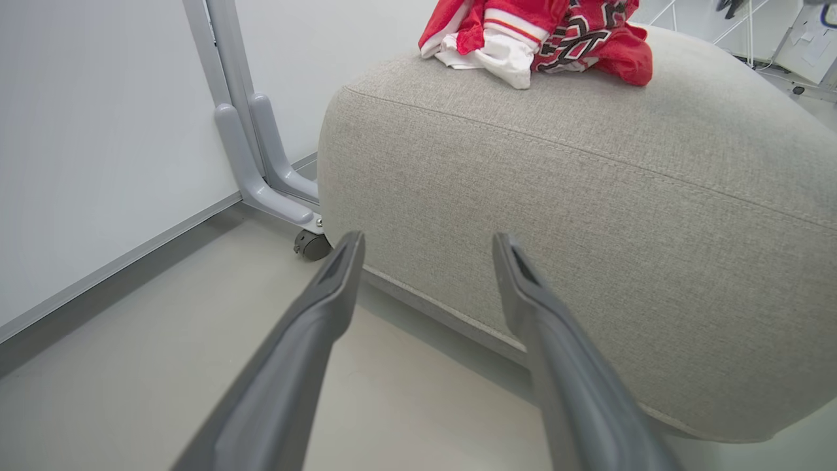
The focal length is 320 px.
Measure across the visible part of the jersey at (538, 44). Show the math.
True span ≈ 22.0 cm
Edge pixels: (418, 44), (648, 44)
Apparent span = 648 - 418 = 230 px
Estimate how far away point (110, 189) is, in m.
0.41
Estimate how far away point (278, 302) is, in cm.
50.1
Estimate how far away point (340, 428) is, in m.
0.37
